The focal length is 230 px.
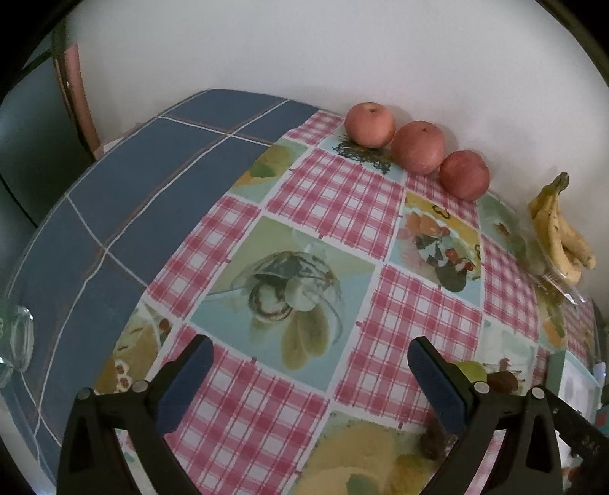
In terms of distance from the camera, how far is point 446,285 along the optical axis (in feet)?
0.652

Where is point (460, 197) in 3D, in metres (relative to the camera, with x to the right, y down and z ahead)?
(0.211, -0.097, 0.265)

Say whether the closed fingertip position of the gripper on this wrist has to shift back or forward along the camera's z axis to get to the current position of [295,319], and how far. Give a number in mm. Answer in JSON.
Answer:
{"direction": "forward", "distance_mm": 41}

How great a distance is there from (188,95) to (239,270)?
0.525 metres

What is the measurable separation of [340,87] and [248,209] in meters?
0.283

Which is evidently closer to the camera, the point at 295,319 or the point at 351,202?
the point at 295,319

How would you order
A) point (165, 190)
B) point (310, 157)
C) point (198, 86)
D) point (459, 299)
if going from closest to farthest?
1. point (459, 299)
2. point (165, 190)
3. point (310, 157)
4. point (198, 86)

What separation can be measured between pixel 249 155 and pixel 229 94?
0.247 m

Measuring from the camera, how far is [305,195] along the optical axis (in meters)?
0.227

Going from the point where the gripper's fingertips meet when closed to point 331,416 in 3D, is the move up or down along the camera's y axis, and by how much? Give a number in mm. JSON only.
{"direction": "down", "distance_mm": 70}

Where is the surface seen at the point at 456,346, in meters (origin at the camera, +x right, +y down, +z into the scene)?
(0.134, 0.072, 0.173)

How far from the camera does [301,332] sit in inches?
6.57

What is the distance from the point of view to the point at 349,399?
0.483 ft

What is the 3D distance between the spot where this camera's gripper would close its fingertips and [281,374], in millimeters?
48

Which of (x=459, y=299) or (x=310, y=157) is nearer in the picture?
(x=459, y=299)

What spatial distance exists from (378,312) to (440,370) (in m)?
0.107

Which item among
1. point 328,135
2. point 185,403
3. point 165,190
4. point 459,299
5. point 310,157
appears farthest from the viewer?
point 328,135

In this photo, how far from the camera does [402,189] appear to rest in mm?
256

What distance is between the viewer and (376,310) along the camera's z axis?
0.597 ft

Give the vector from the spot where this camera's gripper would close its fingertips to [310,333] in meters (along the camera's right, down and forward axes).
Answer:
(0.002, 0.014, 0.037)

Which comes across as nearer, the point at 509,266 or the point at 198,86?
the point at 509,266

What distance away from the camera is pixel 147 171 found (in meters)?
0.229

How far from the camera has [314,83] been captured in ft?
1.024

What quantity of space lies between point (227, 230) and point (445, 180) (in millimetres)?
283

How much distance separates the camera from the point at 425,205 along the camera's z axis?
24.8 cm

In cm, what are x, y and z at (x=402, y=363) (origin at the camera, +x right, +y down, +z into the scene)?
(7.4, 7.6, 16.3)

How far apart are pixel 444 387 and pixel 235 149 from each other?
30.7 centimetres
